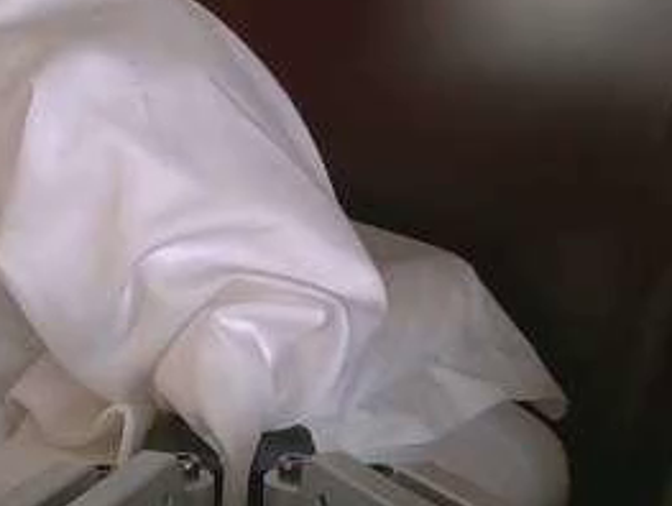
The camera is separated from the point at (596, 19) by 95.3 centimetres.
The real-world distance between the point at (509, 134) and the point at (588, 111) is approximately 7.6 centimetres.
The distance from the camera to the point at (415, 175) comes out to 105.4 centimetres.
